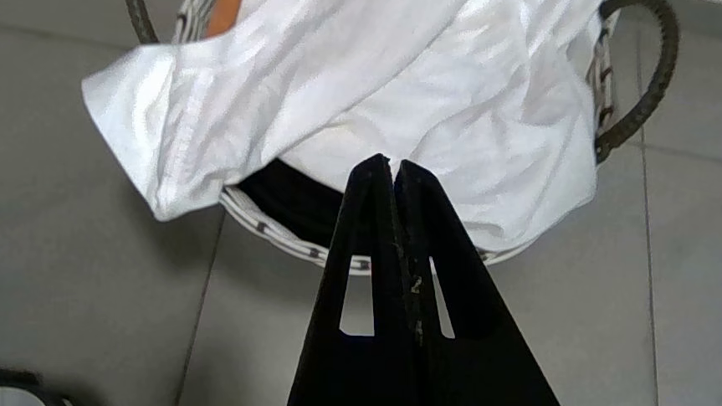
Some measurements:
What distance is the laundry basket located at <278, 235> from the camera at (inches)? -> 15.6
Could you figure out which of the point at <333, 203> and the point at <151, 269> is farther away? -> point at <151, 269>
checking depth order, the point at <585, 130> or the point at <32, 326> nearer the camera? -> point at <585, 130>
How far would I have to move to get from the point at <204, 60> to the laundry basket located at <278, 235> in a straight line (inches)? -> 5.4
